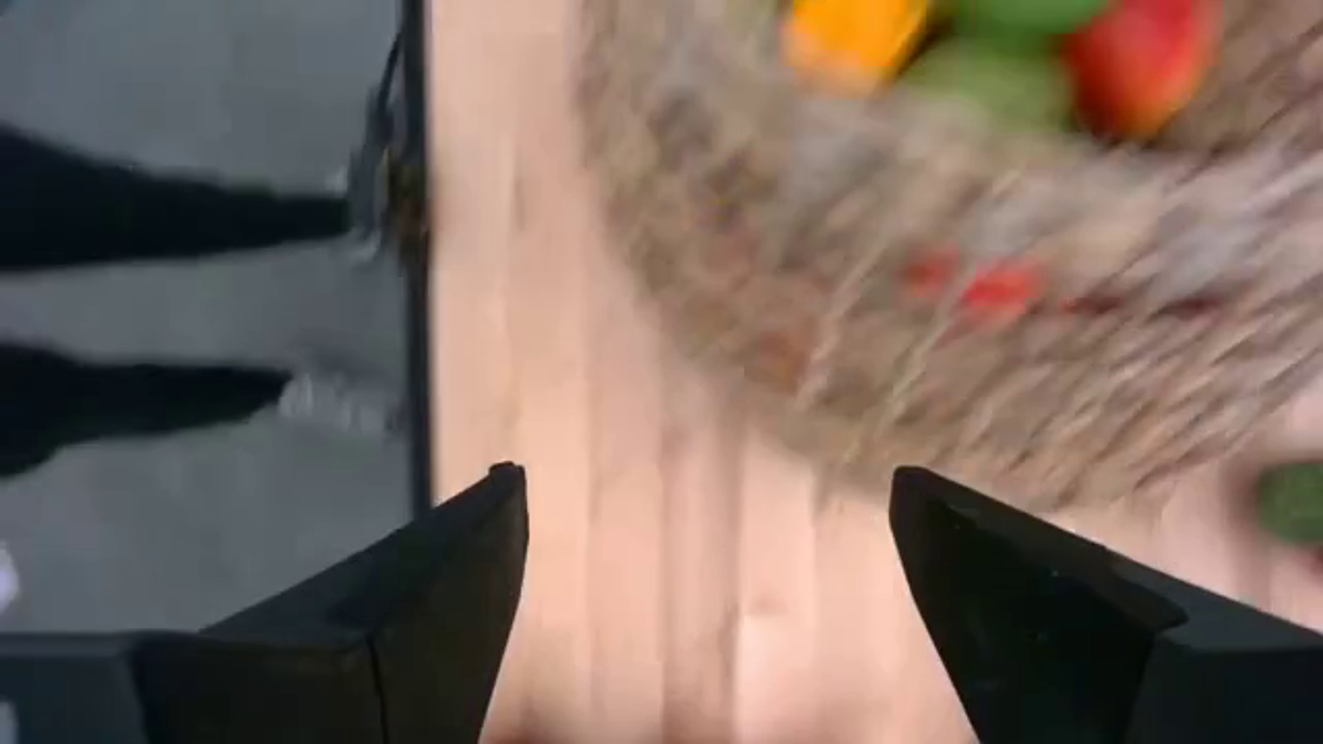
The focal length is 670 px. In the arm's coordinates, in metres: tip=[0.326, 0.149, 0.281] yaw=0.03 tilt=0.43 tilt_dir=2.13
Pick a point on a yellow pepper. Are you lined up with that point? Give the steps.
Yellow pepper: pixel (848, 38)
Spot straight below the gripper: (784, 414)
Offset right in the image ~ 0.031 m
Offset up in the image ~ 0.173 m
Image right, in the arm's axes = (cos(yaw), sin(yaw)) = (cos(0.03), sin(0.03)) = (1.000, 0.030)
Image up, in the arm's axes = (-sin(yaw), cos(yaw)) = (-0.030, 1.000)
Move = offset right * image right + offset up * image up = 0.031 * (1.000, 0.030) + 0.173 * (-0.030, 1.000) = (0.026, 0.174) m
New position = tip + move = (0.326, 0.149) + (0.026, 0.174) = (0.352, 0.323) m
Distance to move = sqrt(0.026**2 + 0.174**2) = 0.176 m
Lined up (within 0.02 m)? 0.176 >= 0.02, so no
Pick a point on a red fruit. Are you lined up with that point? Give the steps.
Red fruit: pixel (1142, 52)
Spot straight below the gripper: (784, 414)
Offset right in the image ~ 0.153 m
Offset up in the image ~ 0.159 m
Image right, in the arm's axes = (cos(yaw), sin(yaw)) = (cos(0.03), sin(0.03)) = (1.000, 0.030)
Image up, in the arm's axes = (-sin(yaw), cos(yaw)) = (-0.030, 1.000)
Move = offset right * image right + offset up * image up = 0.153 * (1.000, 0.030) + 0.159 * (-0.030, 1.000) = (0.148, 0.164) m
New position = tip + move = (0.326, 0.149) + (0.148, 0.164) = (0.474, 0.313) m
Distance to move = sqrt(0.148**2 + 0.164**2) = 0.221 m
Lined up (within 0.02 m)? 0.221 >= 0.02, so no
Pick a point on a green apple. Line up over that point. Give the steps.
Green apple: pixel (1013, 79)
Spot straight below the gripper: (784, 414)
Offset right in the image ~ 0.102 m
Offset up in the image ~ 0.151 m
Image right, in the arm's axes = (cos(yaw), sin(yaw)) = (cos(0.03), sin(0.03)) = (1.000, 0.030)
Image up, in the arm's axes = (-sin(yaw), cos(yaw)) = (-0.030, 1.000)
Move = offset right * image right + offset up * image up = 0.102 * (1.000, 0.030) + 0.151 * (-0.030, 1.000) = (0.097, 0.154) m
New position = tip + move = (0.326, 0.149) + (0.097, 0.154) = (0.423, 0.303) m
Distance to move = sqrt(0.097**2 + 0.154**2) = 0.182 m
Already lined up (within 0.02 m)? 0.182 >= 0.02, so no
